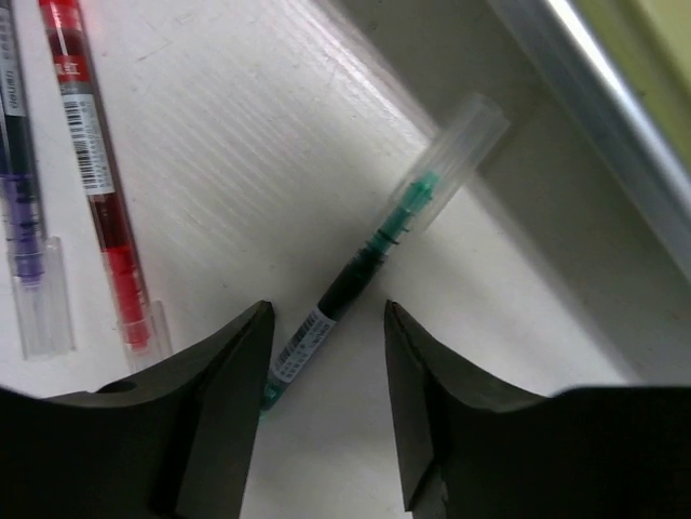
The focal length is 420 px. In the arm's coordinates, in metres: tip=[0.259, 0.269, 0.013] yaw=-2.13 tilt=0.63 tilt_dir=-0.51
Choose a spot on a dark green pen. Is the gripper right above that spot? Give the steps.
Dark green pen: pixel (362, 260)
Going straight down, the gripper lands at: (327, 313)
Error right in the image: about 0.011 m
Error up in the image: about 0.021 m
Image right, in the arm's axes = (cos(yaw), sin(yaw)) = (cos(-2.13), sin(-2.13)) = (-0.531, -0.848)
Image up, in the arm's axes = (-sin(yaw), cos(yaw)) = (0.848, -0.531)
Move = error right * image right + error up * image up = 0.011 * (-0.531, -0.848) + 0.021 * (0.848, -0.531) = (0.012, -0.020) m
New position = tip + move = (0.259, 0.269) + (0.012, -0.020) = (0.271, 0.249) m
Length of the move = sqrt(0.012^2 + (-0.020)^2) = 0.023 m
Lined up (within 0.02 m)? 0.023 >= 0.02, so no
